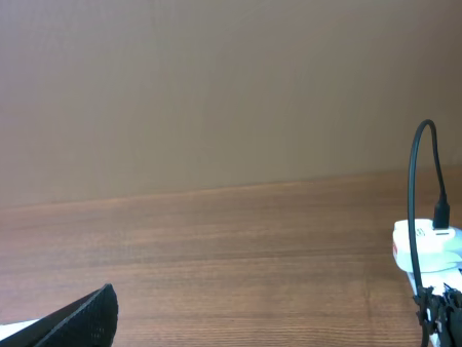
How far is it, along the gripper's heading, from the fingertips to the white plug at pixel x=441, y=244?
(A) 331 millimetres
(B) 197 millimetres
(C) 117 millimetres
B
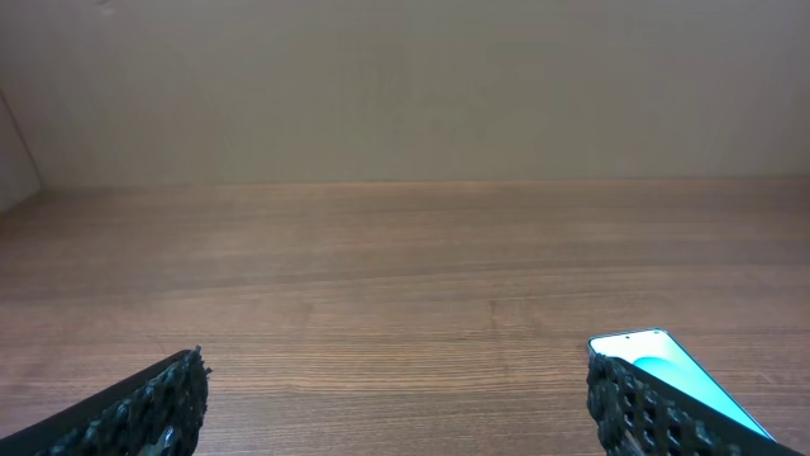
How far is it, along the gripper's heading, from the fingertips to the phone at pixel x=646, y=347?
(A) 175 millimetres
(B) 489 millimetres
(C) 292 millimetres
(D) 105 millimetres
A
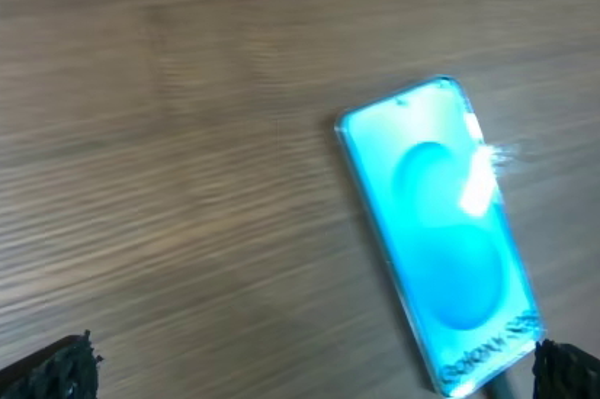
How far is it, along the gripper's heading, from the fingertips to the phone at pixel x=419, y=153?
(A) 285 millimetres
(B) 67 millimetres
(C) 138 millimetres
C
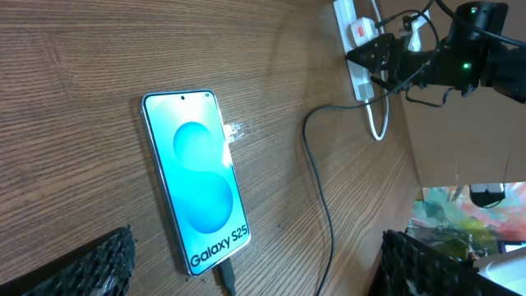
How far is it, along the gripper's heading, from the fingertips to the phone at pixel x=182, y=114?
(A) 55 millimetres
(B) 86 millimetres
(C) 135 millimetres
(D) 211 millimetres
C
